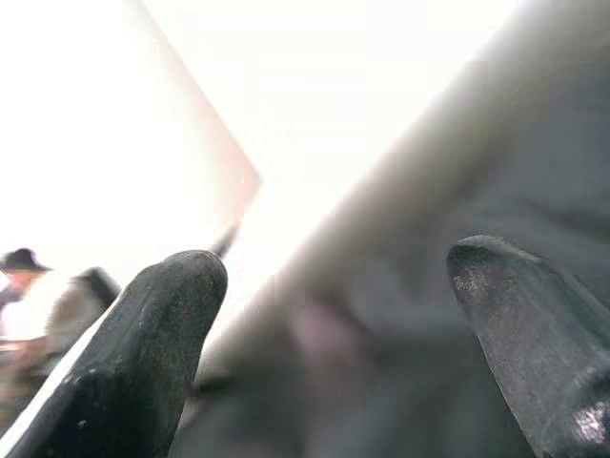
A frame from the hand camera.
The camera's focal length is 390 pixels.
Query: Work out how far point 544,426 is from point 529,298.
[a] 2.2 centimetres [b] 4.7 centimetres
Result: [a] 2.2 centimetres
Query: Is point 537,385 at less than 15 centimetres from the camera?
[a] Yes [b] No
Result: [a] Yes
Query: Depth reading at point 489,328?
[a] 0.9 centimetres [b] 1.9 centimetres [c] 8.6 centimetres [d] 4.0 centimetres
Result: [c] 8.6 centimetres
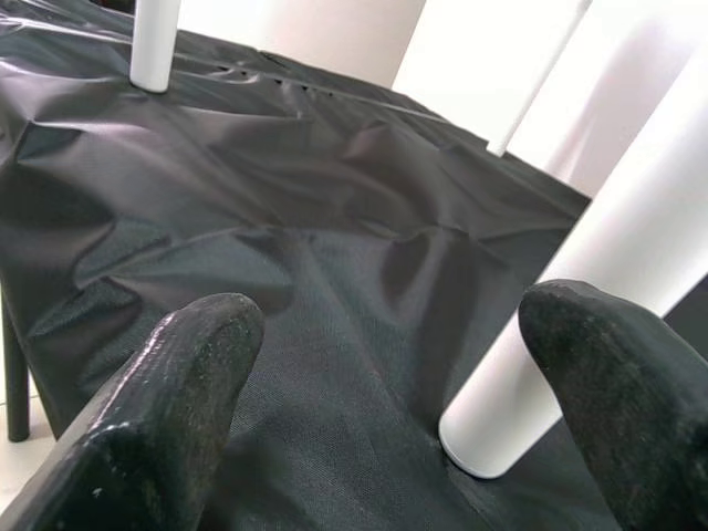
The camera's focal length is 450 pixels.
Query: Work out how far point 444,458 is from point 14,160.
[a] 44.5 centimetres [b] 20.6 centimetres [c] 9.6 centimetres [d] 95.8 centimetres
Result: [b] 20.6 centimetres
Query: Is point 659,145 at less than 20 centimetres from the camera?
[a] No [b] Yes
Result: [b] Yes
Query: Depth reading at point 14,160?
[a] 12.6 centimetres [b] 18.9 centimetres
Result: [b] 18.9 centimetres
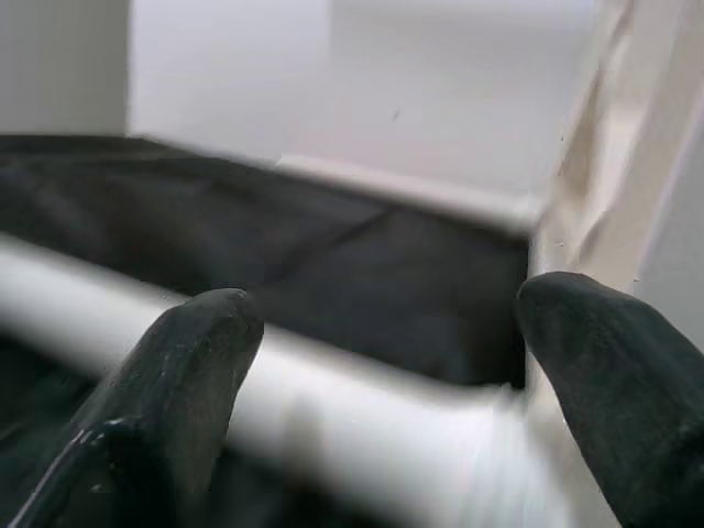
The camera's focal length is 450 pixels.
Query: Work out how far point 638,410 is from point 604,353. Give it in centimeters.
Result: 1.0 centimetres
Query: Is point 638,410 at less than 3 centimetres from the camera?
[a] Yes [b] No
Result: [b] No
Query: Depth reading at point 505,464?
[a] 13.3 centimetres [b] 23.7 centimetres
Result: [a] 13.3 centimetres
